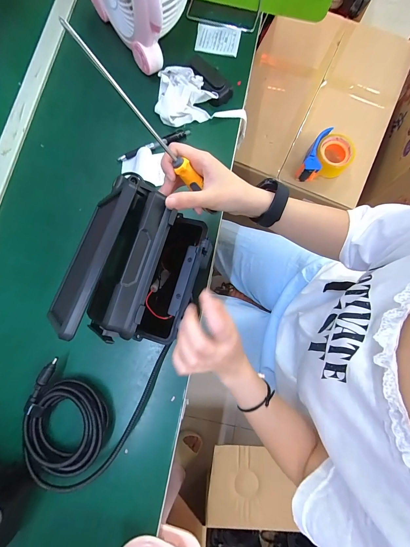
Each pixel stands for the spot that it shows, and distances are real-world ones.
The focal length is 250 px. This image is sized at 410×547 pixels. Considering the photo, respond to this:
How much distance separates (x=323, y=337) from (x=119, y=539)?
41.4cm

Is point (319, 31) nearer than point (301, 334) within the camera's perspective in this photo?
No

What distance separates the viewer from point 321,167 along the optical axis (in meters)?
0.62

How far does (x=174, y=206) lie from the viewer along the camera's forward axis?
287 mm

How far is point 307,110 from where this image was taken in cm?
73.2

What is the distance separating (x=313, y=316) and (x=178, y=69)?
526 mm

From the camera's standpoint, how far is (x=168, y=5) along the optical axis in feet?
1.37

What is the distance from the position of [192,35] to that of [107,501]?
2.802ft

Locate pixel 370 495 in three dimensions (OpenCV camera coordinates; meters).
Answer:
(0.141, 0.190, 0.216)

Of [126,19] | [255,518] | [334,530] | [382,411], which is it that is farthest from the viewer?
[255,518]

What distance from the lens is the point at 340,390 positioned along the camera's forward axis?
0.938ft

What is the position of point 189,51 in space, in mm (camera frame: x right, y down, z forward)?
(-32, -451, 514)

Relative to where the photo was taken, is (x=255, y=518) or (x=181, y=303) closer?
(x=181, y=303)

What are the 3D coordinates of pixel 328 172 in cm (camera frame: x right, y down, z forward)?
(31.1, -25.4, 63.7)

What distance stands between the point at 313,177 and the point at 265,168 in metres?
0.13

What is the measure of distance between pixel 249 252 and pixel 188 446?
2.742 ft

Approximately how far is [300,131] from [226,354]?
682 mm

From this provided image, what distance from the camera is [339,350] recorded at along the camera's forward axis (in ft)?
0.99

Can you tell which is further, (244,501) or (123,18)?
(244,501)

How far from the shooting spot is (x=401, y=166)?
683mm

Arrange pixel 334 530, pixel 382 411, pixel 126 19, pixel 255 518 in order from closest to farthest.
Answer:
pixel 382 411
pixel 334 530
pixel 126 19
pixel 255 518

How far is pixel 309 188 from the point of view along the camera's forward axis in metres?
0.67

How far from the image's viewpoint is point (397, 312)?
0.24m
